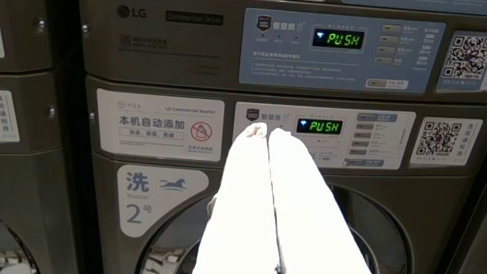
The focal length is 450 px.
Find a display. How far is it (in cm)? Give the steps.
Pixel: (332, 38)
Endpoints: (314, 37), (363, 40)
Size in the image = √((363 − 314)² + (40 − 37)²) = 49 px
Physical size ≈ 6.8 cm
Depth = focal length × physical size ÷ size in the image = 450 × 6.8 ÷ 49 = 62.4 cm
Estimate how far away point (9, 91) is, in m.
0.637
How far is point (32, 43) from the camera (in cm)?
61.4
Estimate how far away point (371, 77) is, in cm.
62.5
